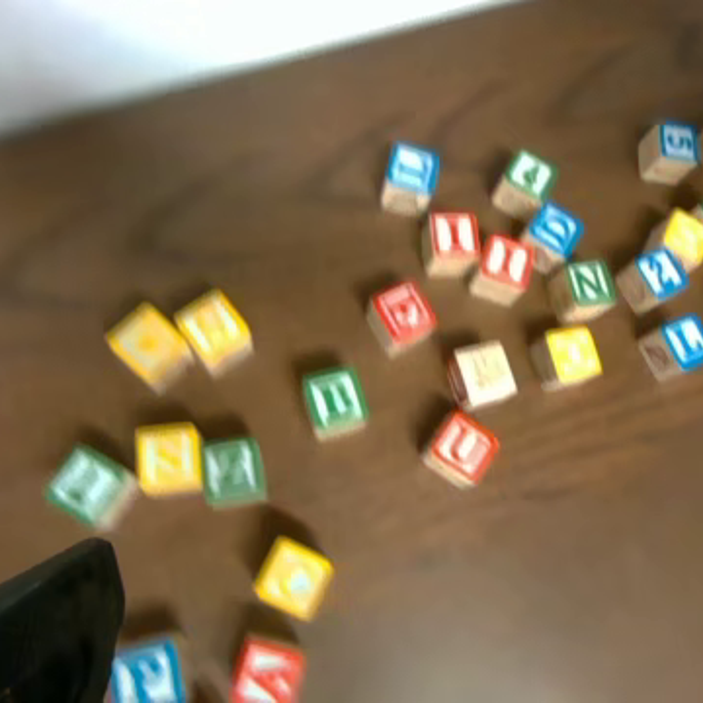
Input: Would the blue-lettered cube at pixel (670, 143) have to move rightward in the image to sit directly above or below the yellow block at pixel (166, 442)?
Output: no
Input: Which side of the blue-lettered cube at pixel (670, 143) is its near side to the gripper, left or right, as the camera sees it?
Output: left
